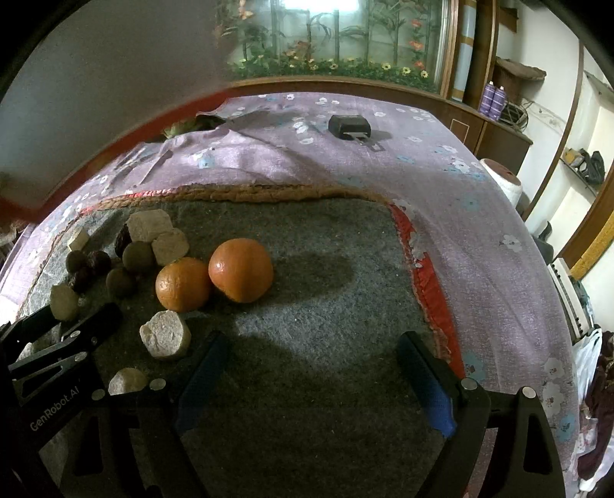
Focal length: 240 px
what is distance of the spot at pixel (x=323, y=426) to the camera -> 91mm
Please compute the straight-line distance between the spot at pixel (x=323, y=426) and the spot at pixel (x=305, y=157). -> 249mm
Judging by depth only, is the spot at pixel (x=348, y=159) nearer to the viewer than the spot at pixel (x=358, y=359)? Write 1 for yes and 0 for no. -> 0
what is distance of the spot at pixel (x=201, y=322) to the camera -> 122mm
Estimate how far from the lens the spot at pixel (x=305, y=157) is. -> 241mm
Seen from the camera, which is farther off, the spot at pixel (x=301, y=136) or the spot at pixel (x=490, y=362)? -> The spot at pixel (x=301, y=136)
